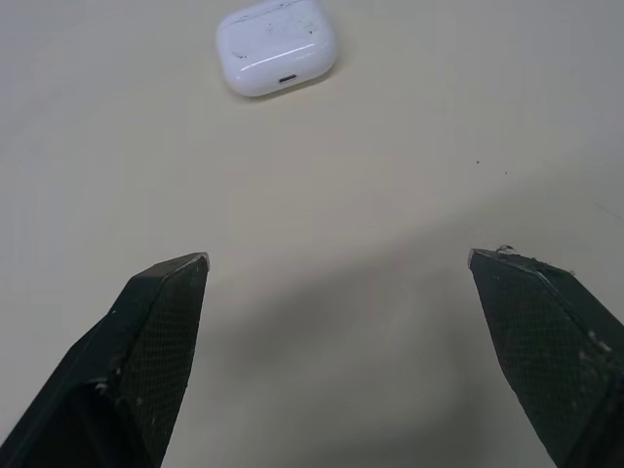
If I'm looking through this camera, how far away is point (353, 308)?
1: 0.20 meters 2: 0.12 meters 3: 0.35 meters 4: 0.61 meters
2
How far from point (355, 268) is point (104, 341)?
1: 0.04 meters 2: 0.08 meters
2
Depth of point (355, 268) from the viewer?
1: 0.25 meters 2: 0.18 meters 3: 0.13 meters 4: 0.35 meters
3
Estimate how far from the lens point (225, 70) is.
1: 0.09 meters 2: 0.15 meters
2
